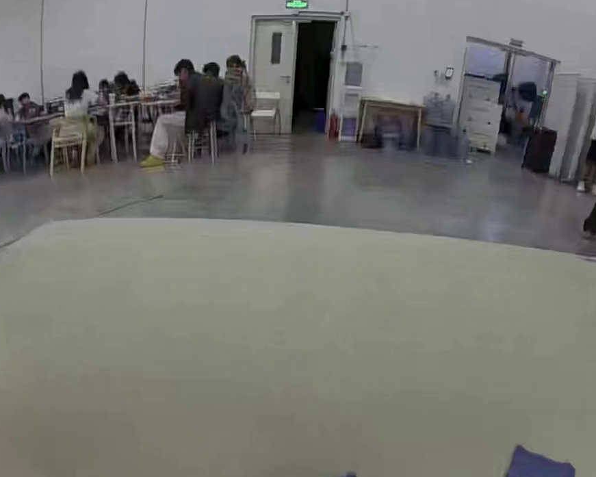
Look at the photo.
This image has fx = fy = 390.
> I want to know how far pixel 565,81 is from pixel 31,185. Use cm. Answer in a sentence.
The distance separating pixel 565,81 and pixel 31,185 is roughly 777.4 cm.
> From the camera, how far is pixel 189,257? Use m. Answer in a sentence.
The estimated depth of pixel 189,257 from the camera is 0.862 m.
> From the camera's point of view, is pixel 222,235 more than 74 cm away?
Yes.
